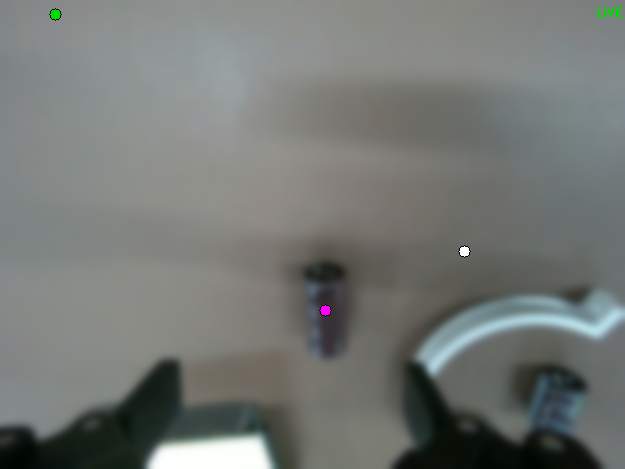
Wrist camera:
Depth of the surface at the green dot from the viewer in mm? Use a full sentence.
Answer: Seen from the camera, the surface at the green dot lies at a depth of 223mm.
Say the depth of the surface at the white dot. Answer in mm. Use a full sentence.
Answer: The range from the camera to the surface at the white dot is 265mm.
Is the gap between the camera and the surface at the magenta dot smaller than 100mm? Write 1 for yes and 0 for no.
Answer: 0
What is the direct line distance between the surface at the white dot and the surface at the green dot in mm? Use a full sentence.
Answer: Measured point to point, the surface at the white dot and the surface at the green dot are 298mm apart.
